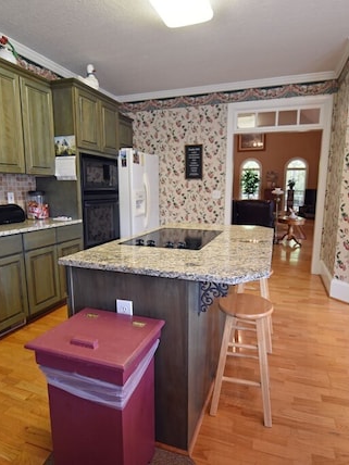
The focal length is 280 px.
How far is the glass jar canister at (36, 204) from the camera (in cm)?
302.0
